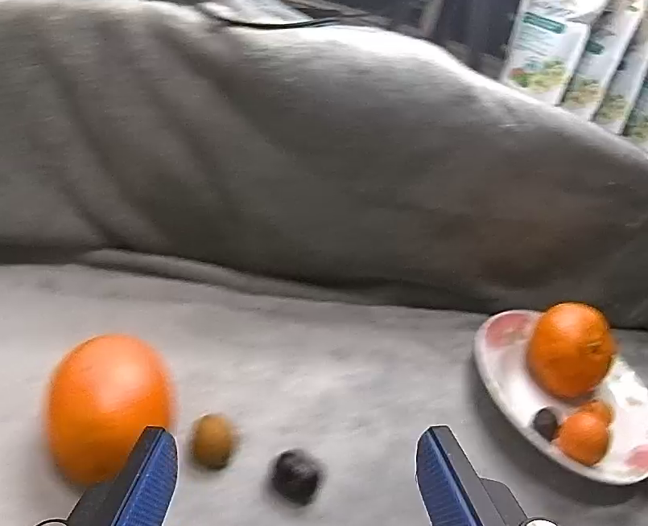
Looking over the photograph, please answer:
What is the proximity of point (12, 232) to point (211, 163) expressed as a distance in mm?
151

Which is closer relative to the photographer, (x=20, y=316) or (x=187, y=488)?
(x=187, y=488)

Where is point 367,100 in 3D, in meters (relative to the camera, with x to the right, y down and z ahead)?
(0.029, -0.106, 0.309)

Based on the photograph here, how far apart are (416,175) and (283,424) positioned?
0.624 ft

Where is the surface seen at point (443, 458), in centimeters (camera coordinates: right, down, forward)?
(2.7, 4.3, 10.1)

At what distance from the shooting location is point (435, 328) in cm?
39.3

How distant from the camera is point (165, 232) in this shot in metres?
0.345

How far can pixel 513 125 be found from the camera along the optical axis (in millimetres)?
342

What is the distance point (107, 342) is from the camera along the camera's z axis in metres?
0.215

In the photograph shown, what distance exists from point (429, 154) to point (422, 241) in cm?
7.1

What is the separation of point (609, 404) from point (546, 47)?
0.405m

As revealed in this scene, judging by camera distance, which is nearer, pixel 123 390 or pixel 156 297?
pixel 123 390

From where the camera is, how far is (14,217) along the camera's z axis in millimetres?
296

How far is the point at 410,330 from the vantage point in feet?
1.260

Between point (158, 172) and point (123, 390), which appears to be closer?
point (123, 390)

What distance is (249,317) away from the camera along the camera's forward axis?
0.344 metres

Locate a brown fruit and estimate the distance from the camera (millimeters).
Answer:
[212, 439], 230 millimeters

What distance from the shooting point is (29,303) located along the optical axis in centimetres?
28.8
